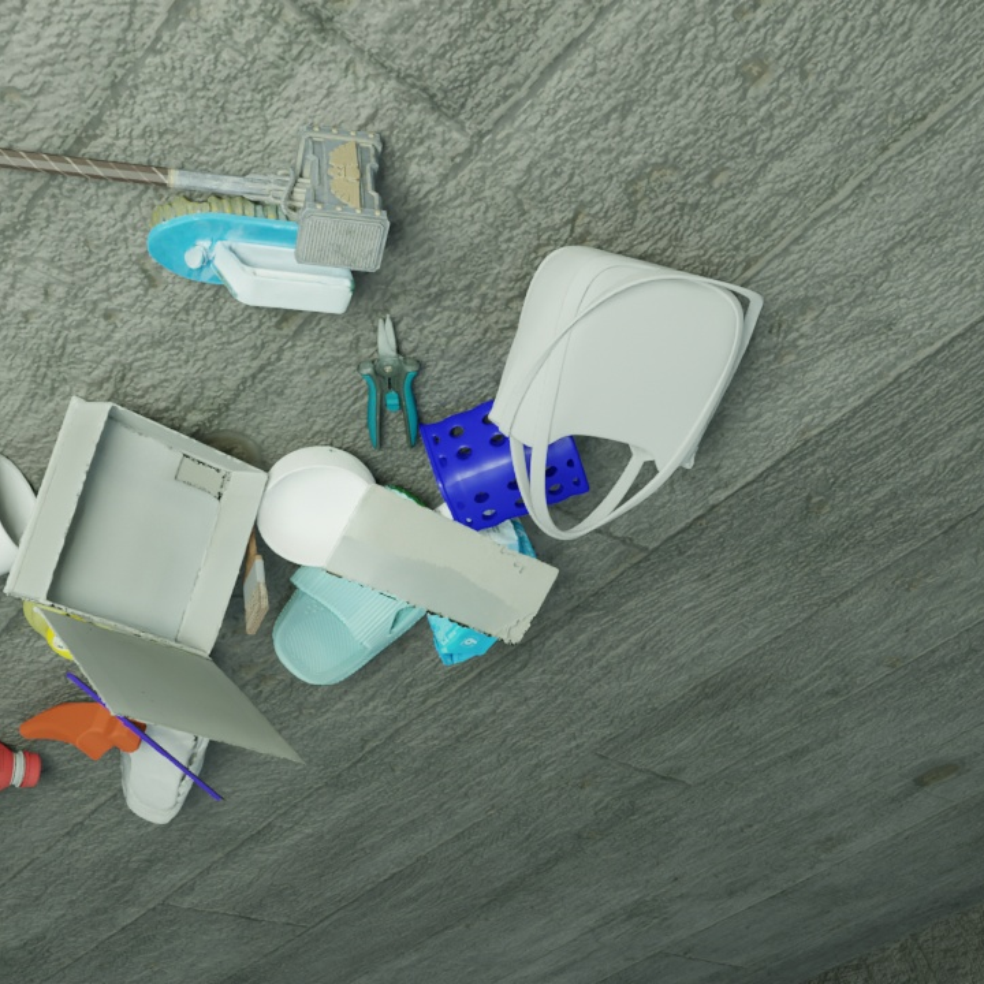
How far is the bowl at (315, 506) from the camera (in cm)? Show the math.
Edge pixels: (339, 449), (278, 556)
Physical size parallel to the image plane ≈ 10.4 cm
Size in pixels = sqrt((339 - 278)^2 + (556 - 449)^2) = 123 px
Focal length ≈ 1250 px
Distance from the camera = focal length * physical size / size in pixels = 1250 * 10.4 / 123 = 105.7 cm
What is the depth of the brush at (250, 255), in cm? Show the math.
Edge pixels: (155, 211), (352, 296)
Physical size parallel to the image plane ≈ 14.5 cm
Size in pixels = sqrt((352 - 155)^2 + (296 - 211)^2) = 215 px
Distance from the camera = focal length * physical size / size in pixels = 1250 * 14.5 / 215 = 84.3 cm
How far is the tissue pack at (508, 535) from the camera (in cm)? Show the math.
Edge pixels: (524, 527), (441, 662)
Physical size parallel to the image plane ≈ 14.5 cm
Size in pixels = sqrt((524 - 441)^2 + (662 - 527)^2) = 158 px
Distance from the camera = focal length * physical size / size in pixels = 1250 * 14.5 / 158 = 114.7 cm
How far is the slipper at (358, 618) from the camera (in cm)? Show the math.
Edge pixels: (295, 570), (421, 620)
Physical size parallel to the image plane ≈ 12.5 cm
Size in pixels = sqrt((421 - 295)^2 + (620 - 570)^2) = 136 px
Distance from the camera = focal length * physical size / size in pixels = 1250 * 12.5 / 136 = 114.9 cm
